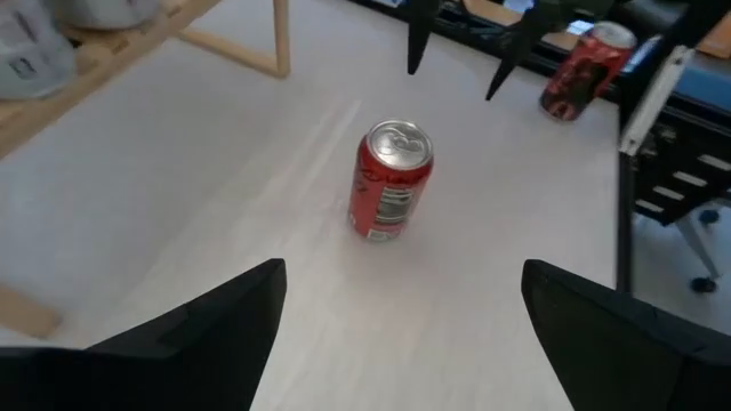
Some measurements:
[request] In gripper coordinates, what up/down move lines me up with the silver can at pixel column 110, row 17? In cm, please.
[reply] 9.1 cm up
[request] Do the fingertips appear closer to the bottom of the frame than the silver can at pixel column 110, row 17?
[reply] Yes
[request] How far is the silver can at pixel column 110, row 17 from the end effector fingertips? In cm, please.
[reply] About 26.0 cm
